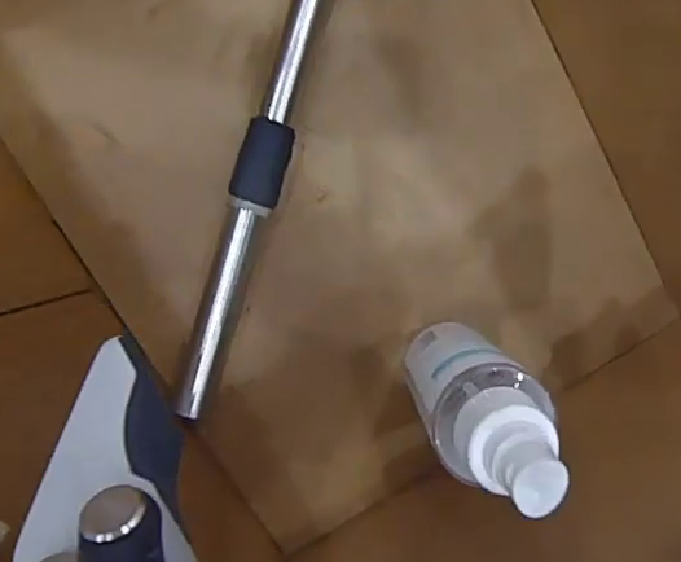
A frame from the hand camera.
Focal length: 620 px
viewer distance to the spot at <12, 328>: 8.5 in.
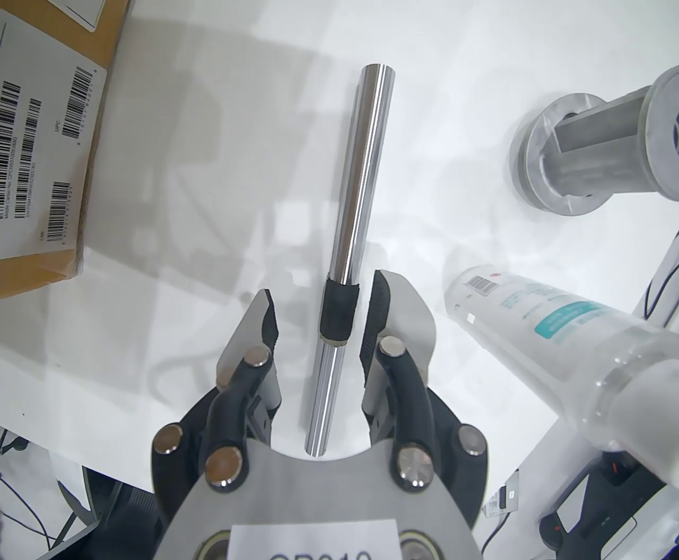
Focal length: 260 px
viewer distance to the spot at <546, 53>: 4.5 in.
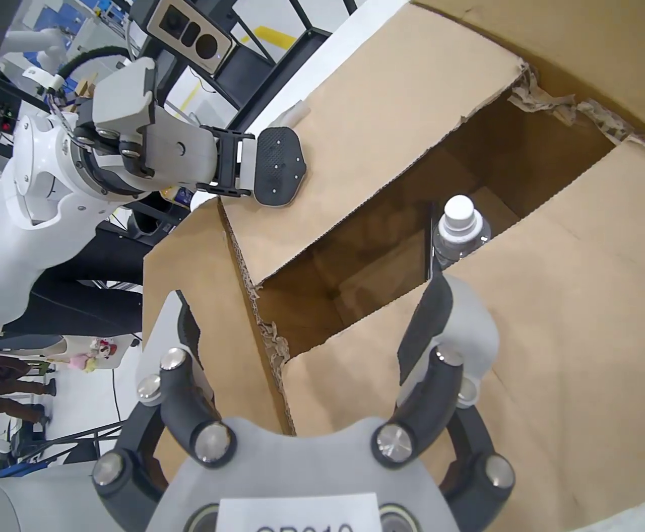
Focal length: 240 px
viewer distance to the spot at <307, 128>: 8.2 in.
